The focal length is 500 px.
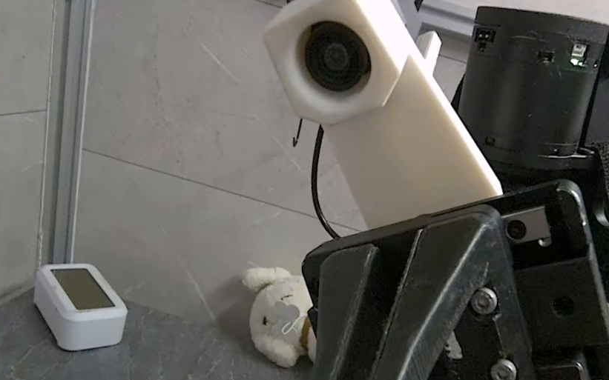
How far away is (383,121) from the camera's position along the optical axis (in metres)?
0.157

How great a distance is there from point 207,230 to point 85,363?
0.245 metres

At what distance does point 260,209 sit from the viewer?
75.7 cm

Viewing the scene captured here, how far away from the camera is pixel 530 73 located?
20.1 centimetres

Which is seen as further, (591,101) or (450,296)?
(591,101)

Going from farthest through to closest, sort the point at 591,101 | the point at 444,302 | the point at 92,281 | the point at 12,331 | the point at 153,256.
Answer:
the point at 153,256 > the point at 92,281 > the point at 12,331 > the point at 591,101 > the point at 444,302

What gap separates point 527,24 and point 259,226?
0.595 meters

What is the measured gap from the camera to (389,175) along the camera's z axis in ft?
0.547

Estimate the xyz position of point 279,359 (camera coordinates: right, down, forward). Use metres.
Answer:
(-0.032, 0.221, 0.679)

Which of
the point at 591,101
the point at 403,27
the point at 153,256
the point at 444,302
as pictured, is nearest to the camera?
the point at 444,302

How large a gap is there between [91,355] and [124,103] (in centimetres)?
33.5

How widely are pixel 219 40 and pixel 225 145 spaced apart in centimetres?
13.4

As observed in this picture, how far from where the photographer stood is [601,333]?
0.468ft

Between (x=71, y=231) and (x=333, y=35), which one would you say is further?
(x=71, y=231)

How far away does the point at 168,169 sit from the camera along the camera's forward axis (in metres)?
0.774

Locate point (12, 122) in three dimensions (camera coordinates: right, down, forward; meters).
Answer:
(-0.366, -0.075, 0.691)

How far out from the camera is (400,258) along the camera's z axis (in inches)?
6.16

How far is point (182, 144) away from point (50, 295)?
0.257 meters

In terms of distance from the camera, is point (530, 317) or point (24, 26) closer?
point (530, 317)

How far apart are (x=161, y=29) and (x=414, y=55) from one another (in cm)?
65.6

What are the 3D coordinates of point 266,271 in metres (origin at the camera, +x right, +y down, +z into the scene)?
(-0.052, 0.116, 0.747)

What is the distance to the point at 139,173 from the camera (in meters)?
0.784

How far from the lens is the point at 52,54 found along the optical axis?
0.738 meters
